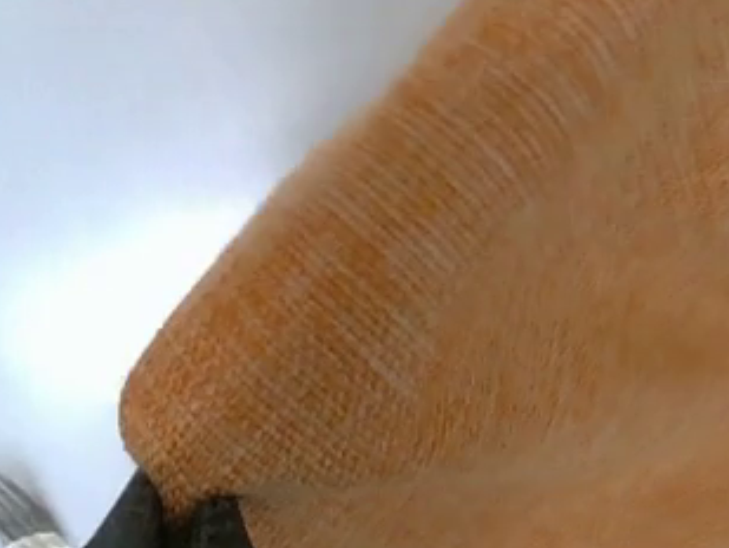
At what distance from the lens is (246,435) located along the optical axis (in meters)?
0.139

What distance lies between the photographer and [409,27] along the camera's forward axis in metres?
0.336

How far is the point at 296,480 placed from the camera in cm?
14.7

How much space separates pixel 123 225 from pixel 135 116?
40 millimetres

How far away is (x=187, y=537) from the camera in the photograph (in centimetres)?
10.5

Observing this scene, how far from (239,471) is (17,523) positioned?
10.53 inches

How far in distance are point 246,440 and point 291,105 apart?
21.8cm

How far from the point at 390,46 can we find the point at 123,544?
0.263 meters

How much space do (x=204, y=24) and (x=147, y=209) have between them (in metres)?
0.069

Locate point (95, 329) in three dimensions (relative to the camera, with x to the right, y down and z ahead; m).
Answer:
(-0.105, 0.021, 0.354)

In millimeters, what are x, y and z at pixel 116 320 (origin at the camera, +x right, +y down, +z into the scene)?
(-96, 18, 353)

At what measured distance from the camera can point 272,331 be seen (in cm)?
14.5

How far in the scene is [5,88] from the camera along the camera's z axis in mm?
339

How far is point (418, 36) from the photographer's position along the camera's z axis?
33.7 cm

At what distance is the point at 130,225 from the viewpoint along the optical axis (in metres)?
0.347

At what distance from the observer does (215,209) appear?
13.63 inches

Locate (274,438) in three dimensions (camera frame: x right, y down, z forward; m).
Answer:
(-0.014, 0.026, 0.143)
